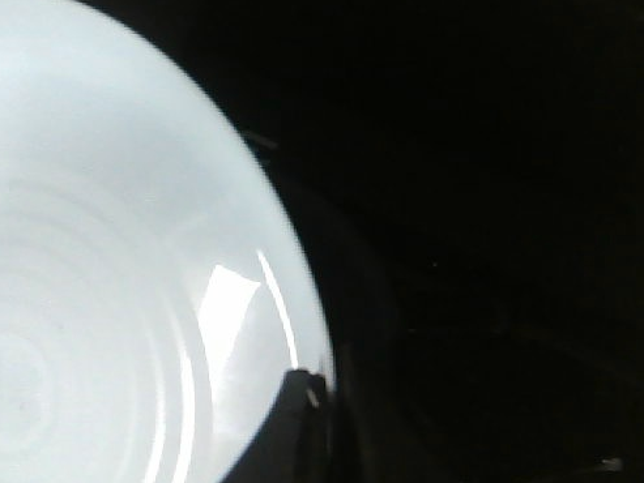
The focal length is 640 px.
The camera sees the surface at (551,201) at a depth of 187 millimeters.
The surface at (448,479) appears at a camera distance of 78 millimeters.
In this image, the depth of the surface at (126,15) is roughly 216 millimeters.
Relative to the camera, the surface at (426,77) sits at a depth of 196 millimeters.
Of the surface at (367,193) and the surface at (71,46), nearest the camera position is the surface at (71,46).
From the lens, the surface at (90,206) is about 138 millimeters away.
